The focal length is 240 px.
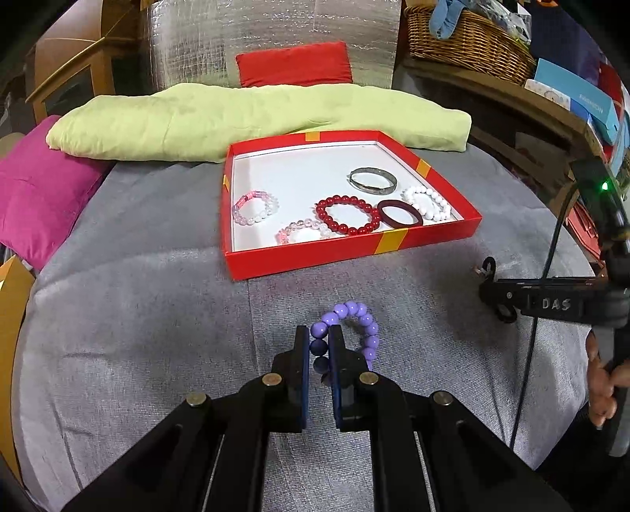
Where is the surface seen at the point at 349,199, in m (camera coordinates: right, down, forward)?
(0.037, -0.077, 0.250)

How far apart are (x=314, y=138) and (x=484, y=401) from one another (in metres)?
0.416

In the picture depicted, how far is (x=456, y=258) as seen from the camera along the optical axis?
21.3 centimetres

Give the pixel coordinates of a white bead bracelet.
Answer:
(427,201)

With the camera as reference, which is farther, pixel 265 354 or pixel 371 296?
pixel 371 296

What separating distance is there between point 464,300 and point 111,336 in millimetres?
309

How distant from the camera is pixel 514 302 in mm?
138

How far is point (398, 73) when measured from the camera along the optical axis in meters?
0.755

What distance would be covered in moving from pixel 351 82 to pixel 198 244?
0.850m

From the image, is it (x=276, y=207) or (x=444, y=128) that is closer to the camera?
(x=276, y=207)

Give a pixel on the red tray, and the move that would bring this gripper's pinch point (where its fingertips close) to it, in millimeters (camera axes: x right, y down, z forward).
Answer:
(347, 252), offset (27, -50, 69)

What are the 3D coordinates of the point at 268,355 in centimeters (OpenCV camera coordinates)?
(-3.1, 5.7, 15.3)

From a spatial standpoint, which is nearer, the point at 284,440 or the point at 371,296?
the point at 284,440

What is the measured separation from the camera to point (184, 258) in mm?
209

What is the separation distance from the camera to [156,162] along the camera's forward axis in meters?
0.336

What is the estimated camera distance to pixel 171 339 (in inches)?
6.07

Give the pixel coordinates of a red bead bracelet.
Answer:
[349,215]

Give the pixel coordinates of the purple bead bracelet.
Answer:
(354, 327)

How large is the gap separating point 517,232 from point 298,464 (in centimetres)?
37.9

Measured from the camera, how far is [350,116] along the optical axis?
37.6cm

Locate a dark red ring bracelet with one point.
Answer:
(400, 213)

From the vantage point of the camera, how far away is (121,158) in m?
0.279

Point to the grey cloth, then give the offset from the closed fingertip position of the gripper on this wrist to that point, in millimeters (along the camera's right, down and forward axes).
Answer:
(138, 315), offset (-151, 4, 34)
